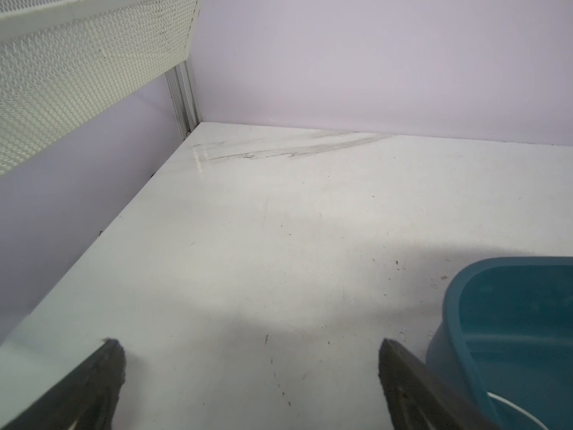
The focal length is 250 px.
<question>camera to the point at (556,82) distance pls
Tell me briefly.</question>
<answer>The depth is 34.8 cm.</answer>
<question>what is distance of the point at (293,63) to the camera
Tell me briefly.</question>
<answer>Somewhere near 38.4 cm.</answer>
<question>quick check: the point at (321,295) or the point at (438,42) closer to cam? Tell me briefly.</question>
<answer>The point at (321,295), I think.</answer>
<question>What's the camera's distance to the point at (240,385)? Tell me briefly.</question>
<answer>The point at (240,385) sits about 16.7 cm away.</answer>
<question>Estimate how far from the lens the point at (543,207) is. Tell me briefly.</question>
<answer>The depth is 28.5 cm.</answer>
